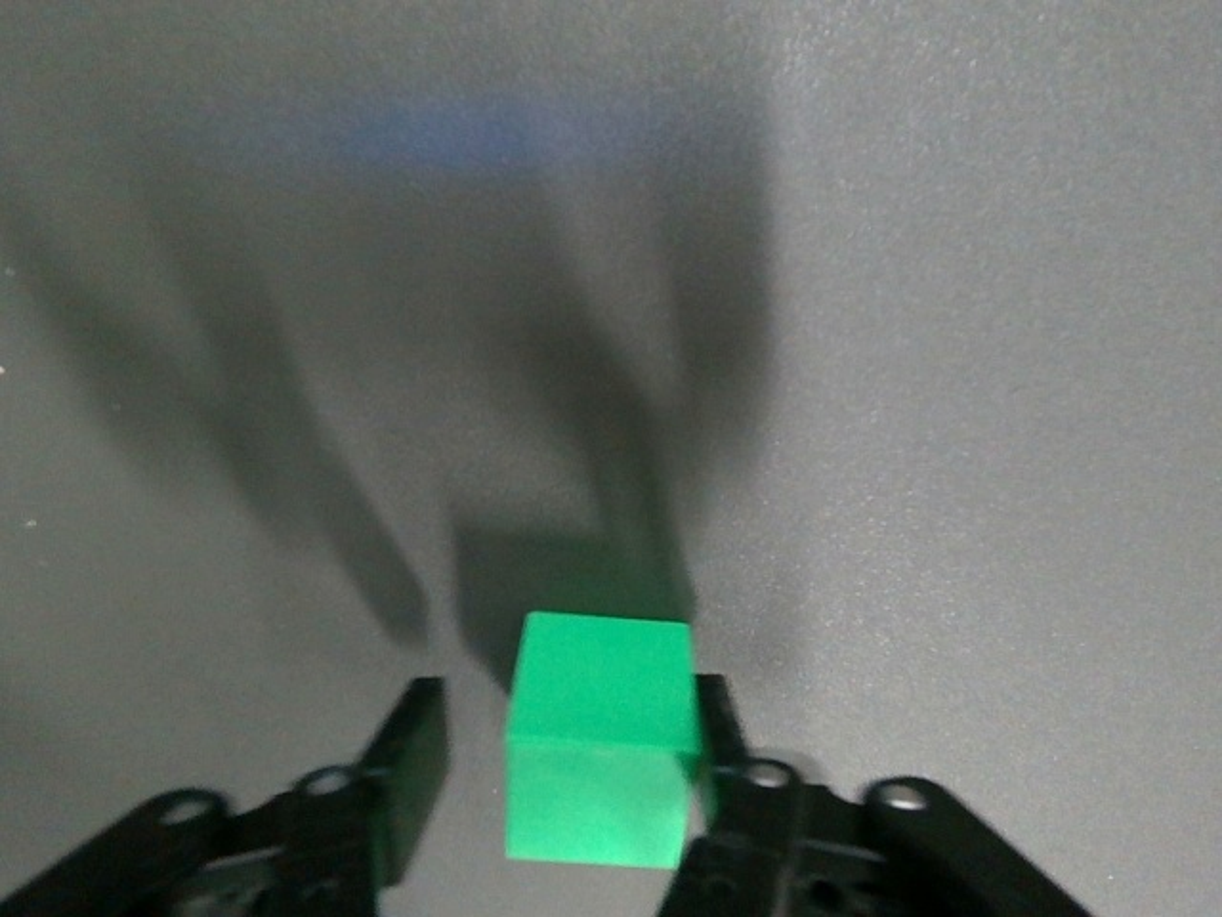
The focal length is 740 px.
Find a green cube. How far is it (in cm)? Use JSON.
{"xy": [604, 717], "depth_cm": 13.4}
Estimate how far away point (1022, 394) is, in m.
0.13
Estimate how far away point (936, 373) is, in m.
0.13
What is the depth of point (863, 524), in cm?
14.3
